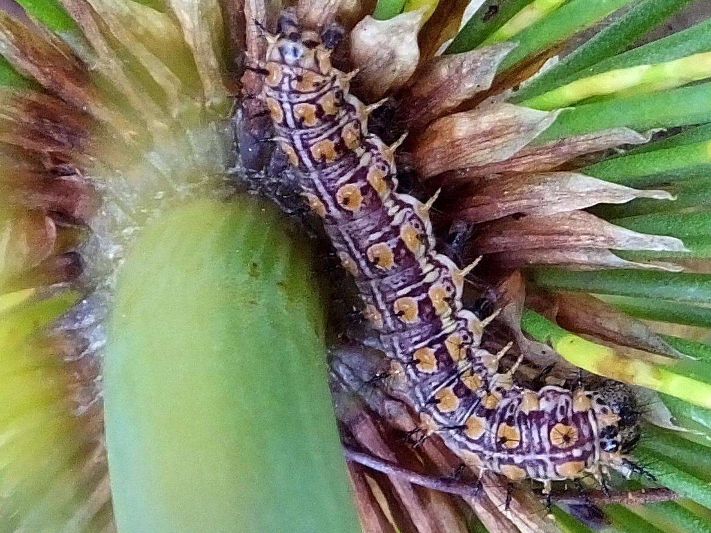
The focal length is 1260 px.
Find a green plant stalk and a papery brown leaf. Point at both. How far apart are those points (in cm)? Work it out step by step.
Green plant stalk: pixel (660, 74), depth: about 5.9 cm
Papery brown leaf: pixel (541, 194), depth: about 7.0 cm
Offset in the image plane: about 0.6 cm
Depth offset = 7.0 - 5.9 = 1.1 cm
Distance = sqrt(offset in the image plane^2 + depth offset^2) = sqrt(0.6^2 + 1.1^2) = 1.3 cm
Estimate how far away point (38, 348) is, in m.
0.072
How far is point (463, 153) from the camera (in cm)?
7.1
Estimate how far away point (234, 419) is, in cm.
5.9
